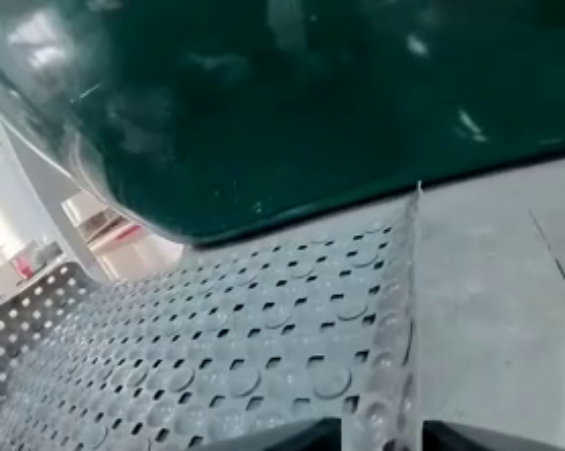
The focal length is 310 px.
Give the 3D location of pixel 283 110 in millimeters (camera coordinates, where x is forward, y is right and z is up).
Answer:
(312, -2, 115)

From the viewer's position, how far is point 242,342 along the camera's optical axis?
0.212 meters

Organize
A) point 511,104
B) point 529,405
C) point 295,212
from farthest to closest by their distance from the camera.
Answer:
point 295,212 > point 511,104 > point 529,405

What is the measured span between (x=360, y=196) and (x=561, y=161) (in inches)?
9.22

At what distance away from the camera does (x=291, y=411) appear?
0.143 metres

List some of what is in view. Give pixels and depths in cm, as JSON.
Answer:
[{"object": "mat", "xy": [192, 332], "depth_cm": 25.6}]

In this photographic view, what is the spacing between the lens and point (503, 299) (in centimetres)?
13.9

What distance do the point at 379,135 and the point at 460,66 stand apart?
0.342 ft

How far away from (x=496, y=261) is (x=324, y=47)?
0.777 ft

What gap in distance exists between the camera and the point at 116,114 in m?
0.367

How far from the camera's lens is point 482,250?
0.183 metres

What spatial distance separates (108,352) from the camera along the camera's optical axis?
29.9cm

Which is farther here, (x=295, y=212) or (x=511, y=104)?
(x=295, y=212)

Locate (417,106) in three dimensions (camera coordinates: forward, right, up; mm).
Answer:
(276, 125, 121)

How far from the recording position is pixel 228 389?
0.176m

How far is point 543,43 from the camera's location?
207 mm

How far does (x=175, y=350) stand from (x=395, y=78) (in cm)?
30.6

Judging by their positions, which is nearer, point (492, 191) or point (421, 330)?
point (421, 330)
